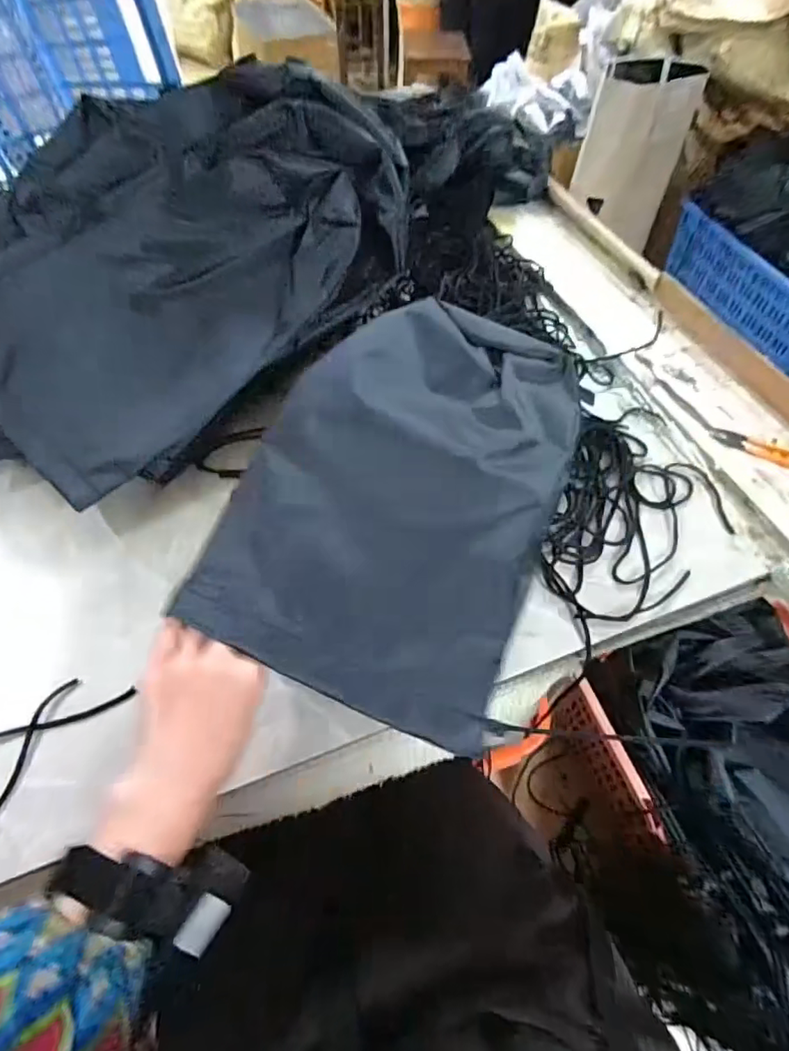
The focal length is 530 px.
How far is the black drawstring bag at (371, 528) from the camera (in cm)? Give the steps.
Endpoints: (492, 320), (314, 692)
True span ≈ 34.6 cm
Apparent span = sqrt((492 - 314)^2 + (692 - 320)^2) = 412 px
Depth = focal length * true span / apparent span = 530 * 34.6 / 412 = 44.5 cm
